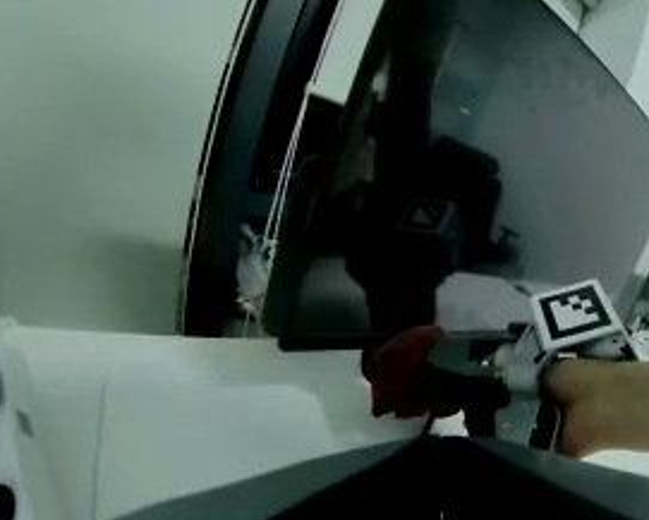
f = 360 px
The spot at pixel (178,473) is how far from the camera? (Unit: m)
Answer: It's about 0.284 metres away.
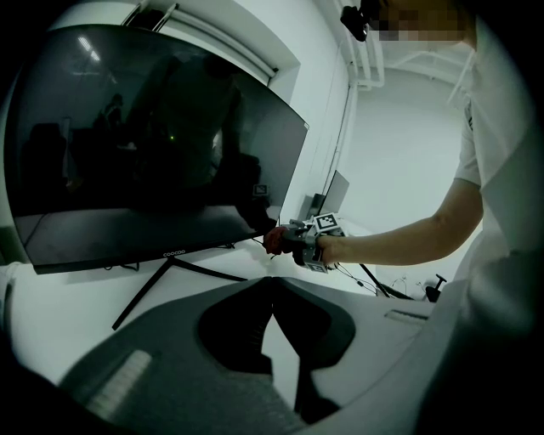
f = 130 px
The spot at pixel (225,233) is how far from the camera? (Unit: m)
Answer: It's about 0.296 metres away.
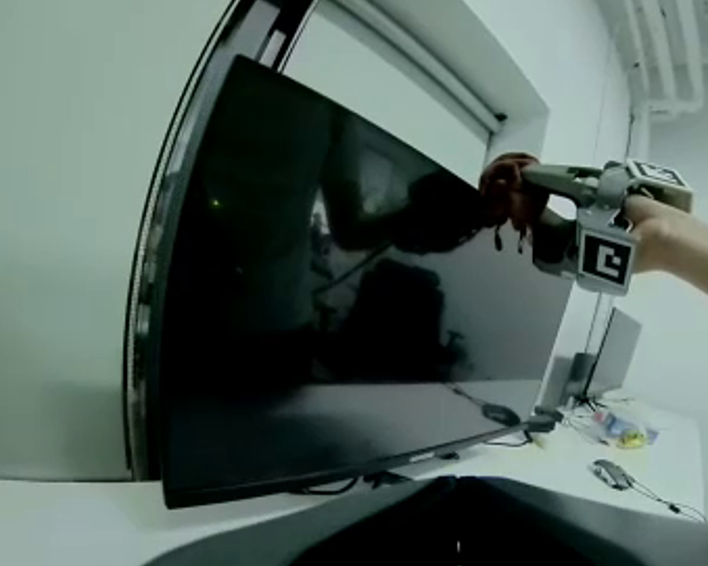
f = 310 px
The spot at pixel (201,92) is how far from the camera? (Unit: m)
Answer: It's about 0.213 metres away.
